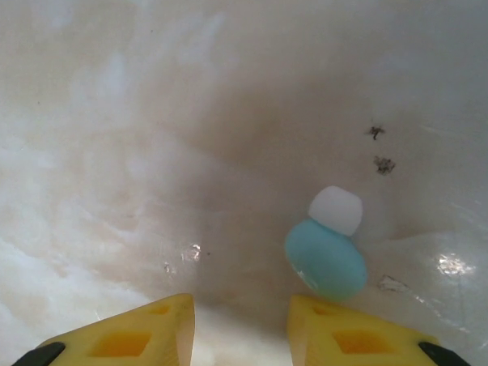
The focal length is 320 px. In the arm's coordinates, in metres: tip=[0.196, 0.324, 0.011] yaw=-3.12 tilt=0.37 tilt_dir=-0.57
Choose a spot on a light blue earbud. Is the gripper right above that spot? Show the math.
Light blue earbud: pixel (327, 260)
Going straight down, the gripper lands at: (246, 302)
Gap right in the picture ≈ 0.022 m
Gap up in the picture ≈ 0.019 m
Picture right, in the arm's axes = (cos(yaw), sin(yaw)) = (cos(-3.12), sin(-3.12)) = (-1.000, -0.022)
Picture up, in the arm's axes = (-sin(yaw), cos(yaw)) = (0.022, -1.000)
Move = gap right × picture right + gap up × picture up = 0.022 × (-1.000, -0.022) + 0.019 × (0.022, -1.000) = (-0.022, -0.019) m
Goal = tip + move = (0.196, 0.324) + (-0.022, -0.019) = (0.174, 0.305) m
Length of the move = √((-0.022)² + (-0.019)²) = 0.029 m
Lined up (within 0.02 m)? 0.029 ≥ 0.02, so no
